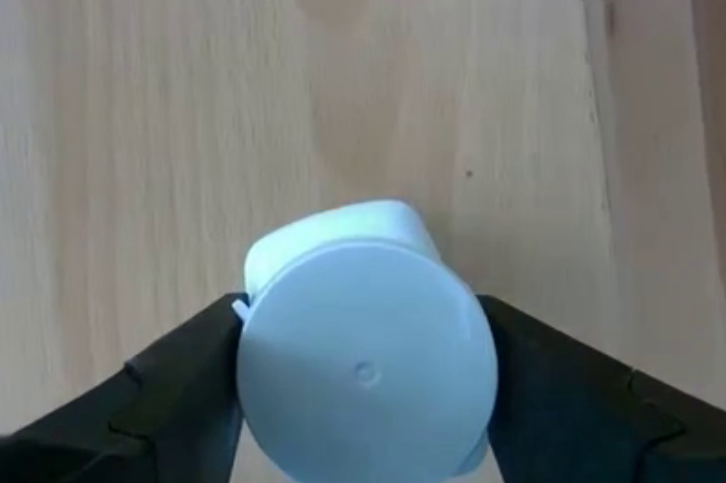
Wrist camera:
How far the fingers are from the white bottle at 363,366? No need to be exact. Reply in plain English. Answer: The separation between the fingertips and the white bottle at 363,366 measures 1 in.
